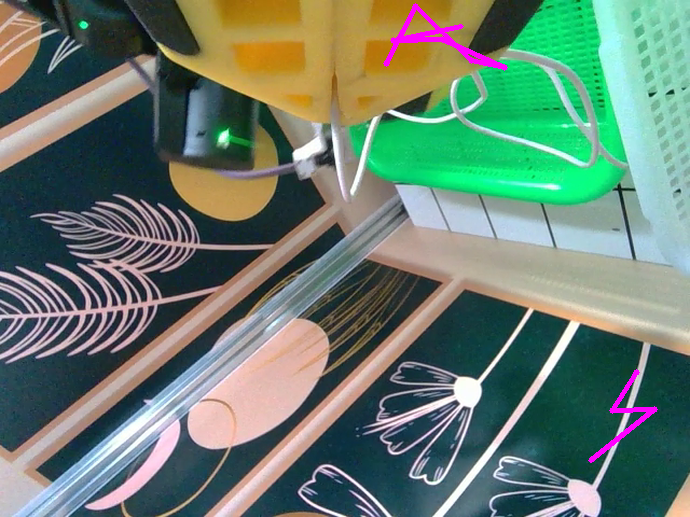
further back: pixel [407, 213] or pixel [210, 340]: pixel [407, 213]
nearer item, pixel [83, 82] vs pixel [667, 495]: pixel [667, 495]
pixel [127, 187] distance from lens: 62 cm
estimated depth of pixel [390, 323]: 62 cm
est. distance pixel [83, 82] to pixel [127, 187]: 15 cm
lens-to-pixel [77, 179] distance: 59 cm
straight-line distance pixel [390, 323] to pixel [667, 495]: 36 cm
